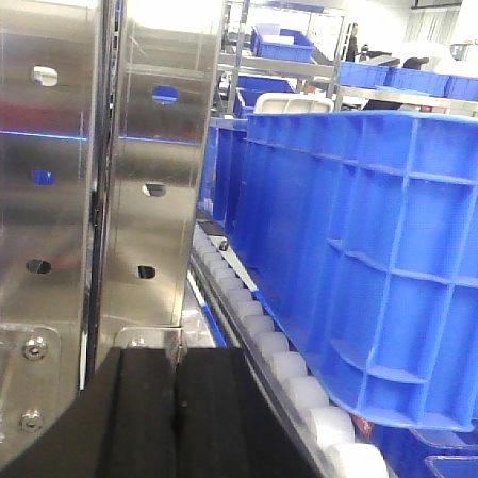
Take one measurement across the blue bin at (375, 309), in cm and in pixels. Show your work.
Real size ≈ 16.1 cm
Opposite edges: (375, 112), (375, 422)
Size in the image = 422 − 112 = 310 px
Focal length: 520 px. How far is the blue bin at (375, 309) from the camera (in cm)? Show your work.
Distance from the camera = focal length × real size ÷ size in the image = 520 × 16.1 ÷ 310 = 27.0 cm
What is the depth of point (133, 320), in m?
0.305
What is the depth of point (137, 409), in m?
0.088
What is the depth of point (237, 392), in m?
0.092
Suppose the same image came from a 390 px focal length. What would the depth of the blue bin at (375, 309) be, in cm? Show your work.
Distance from the camera = focal length × real size ÷ size in the image = 390 × 16.1 ÷ 310 = 20.3 cm
